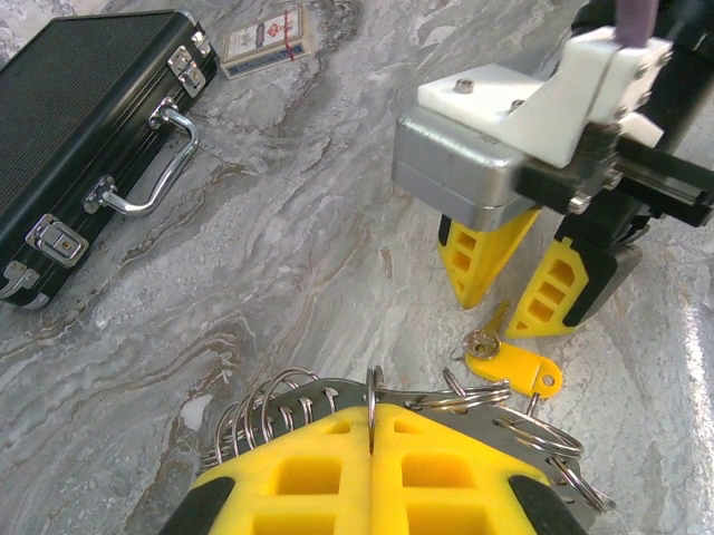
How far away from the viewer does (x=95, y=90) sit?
0.37 metres

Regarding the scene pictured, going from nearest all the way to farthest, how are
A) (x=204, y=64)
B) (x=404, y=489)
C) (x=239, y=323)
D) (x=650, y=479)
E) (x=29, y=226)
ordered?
(x=404, y=489)
(x=650, y=479)
(x=239, y=323)
(x=29, y=226)
(x=204, y=64)

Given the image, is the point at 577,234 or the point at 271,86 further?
the point at 271,86

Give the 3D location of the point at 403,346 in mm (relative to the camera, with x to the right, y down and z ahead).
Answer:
(23, 44, 249)

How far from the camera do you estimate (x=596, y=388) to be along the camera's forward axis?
0.21 m

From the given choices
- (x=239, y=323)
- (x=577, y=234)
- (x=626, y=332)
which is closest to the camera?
(x=577, y=234)

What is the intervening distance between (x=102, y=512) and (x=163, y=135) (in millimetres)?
307

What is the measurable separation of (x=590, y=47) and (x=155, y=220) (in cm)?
34.3

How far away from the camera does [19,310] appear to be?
1.142ft

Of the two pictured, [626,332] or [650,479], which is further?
[626,332]

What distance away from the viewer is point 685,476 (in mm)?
185

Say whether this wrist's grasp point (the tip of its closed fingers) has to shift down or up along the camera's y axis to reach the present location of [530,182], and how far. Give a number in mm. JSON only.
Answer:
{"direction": "up", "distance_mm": 57}

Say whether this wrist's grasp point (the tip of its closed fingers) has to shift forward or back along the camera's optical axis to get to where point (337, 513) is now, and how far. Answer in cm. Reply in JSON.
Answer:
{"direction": "back", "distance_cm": 3.6}

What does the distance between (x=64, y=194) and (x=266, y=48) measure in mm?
225

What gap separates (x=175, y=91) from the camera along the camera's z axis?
1.319 feet

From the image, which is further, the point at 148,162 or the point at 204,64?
the point at 204,64

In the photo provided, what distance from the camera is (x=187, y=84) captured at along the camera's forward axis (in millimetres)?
410

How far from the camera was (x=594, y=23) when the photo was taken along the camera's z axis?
158 mm

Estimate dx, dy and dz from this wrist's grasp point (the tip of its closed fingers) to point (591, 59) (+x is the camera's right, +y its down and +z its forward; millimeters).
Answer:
(52, -84, 8)

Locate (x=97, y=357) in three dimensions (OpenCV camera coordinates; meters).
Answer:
(-0.185, 0.062, 0.303)

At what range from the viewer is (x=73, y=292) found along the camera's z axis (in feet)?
1.12

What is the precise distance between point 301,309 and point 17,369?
22.2 cm

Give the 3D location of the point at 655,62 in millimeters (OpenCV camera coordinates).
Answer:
(71, -50, 105)

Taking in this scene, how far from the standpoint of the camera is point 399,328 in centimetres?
25.5

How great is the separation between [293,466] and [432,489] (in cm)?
2.3

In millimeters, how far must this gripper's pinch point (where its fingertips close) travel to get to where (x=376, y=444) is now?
20

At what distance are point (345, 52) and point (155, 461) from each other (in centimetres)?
36.9
